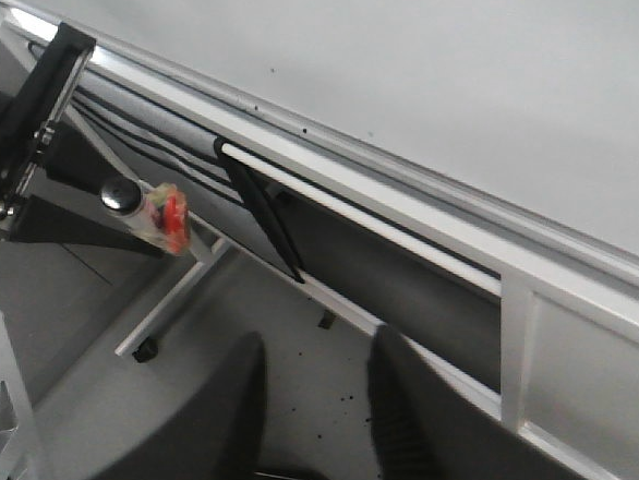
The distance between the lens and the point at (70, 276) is 47.2 inches.
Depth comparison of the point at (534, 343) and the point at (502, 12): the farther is the point at (534, 343).
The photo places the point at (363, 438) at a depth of 42.3 inches.
